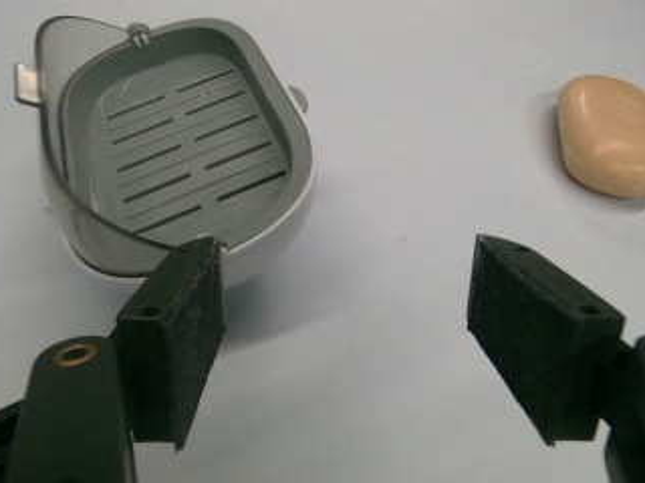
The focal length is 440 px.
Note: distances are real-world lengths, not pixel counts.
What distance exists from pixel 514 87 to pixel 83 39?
0.823 ft

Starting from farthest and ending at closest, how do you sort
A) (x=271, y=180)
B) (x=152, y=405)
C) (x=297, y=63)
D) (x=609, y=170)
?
(x=297, y=63) → (x=609, y=170) → (x=271, y=180) → (x=152, y=405)

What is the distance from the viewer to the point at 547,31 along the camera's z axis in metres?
0.343

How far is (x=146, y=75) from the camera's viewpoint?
0.193 m

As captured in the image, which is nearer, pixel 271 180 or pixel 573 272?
pixel 271 180

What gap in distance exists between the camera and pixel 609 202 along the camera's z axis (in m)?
0.233

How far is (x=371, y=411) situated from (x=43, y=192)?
0.165 meters

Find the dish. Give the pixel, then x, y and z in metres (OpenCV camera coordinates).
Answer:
(174, 159), at (-0.057, -0.031, 0.164)

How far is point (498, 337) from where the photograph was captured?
3.52 inches

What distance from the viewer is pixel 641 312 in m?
0.193

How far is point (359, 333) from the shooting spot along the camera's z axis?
6.61 inches

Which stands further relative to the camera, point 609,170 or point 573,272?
point 609,170

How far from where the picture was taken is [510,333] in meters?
0.085

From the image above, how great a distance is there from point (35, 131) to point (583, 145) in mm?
277

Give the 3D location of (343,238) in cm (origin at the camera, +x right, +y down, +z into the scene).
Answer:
(0.9, -0.1, 19.5)

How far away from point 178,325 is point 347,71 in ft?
0.789

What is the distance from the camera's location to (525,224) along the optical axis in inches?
8.47

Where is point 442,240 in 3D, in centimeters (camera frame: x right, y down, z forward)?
(5.4, 0.0, 20.2)
